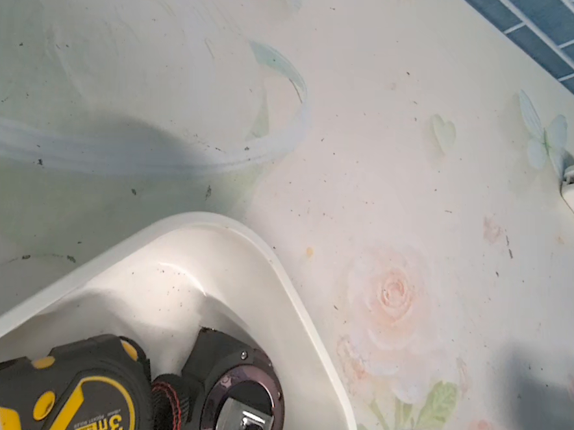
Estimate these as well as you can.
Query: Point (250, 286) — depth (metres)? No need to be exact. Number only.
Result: 0.23
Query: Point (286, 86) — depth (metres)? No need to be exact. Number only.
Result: 0.31
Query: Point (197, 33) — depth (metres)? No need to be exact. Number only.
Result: 0.27
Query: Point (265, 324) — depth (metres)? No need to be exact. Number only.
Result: 0.24
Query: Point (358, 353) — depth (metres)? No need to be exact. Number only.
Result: 0.33
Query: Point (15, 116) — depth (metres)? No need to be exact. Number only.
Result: 0.20
